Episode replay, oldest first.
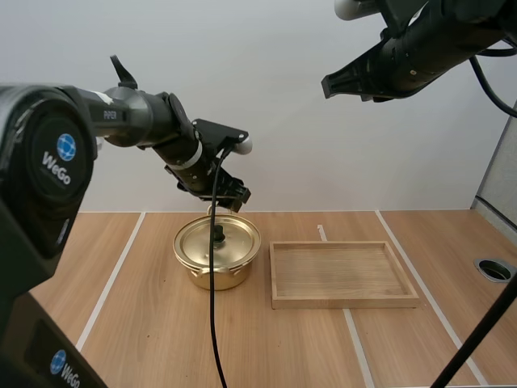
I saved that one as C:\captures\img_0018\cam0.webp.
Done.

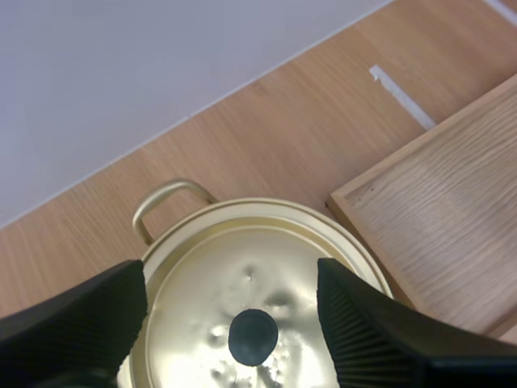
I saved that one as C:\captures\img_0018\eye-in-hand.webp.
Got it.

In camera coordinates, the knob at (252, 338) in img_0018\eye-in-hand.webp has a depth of 15.9 centimeters.
